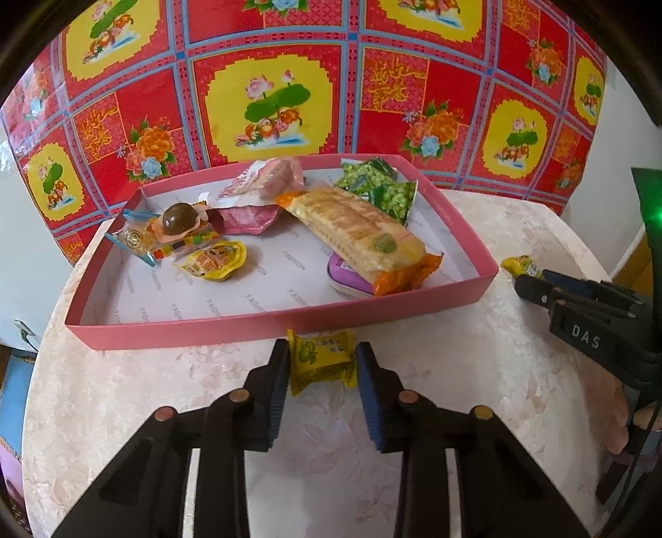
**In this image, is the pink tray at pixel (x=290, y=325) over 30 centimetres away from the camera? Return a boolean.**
false

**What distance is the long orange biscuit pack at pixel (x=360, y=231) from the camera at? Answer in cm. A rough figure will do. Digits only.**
14

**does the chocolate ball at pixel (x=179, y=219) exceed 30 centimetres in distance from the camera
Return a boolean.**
false

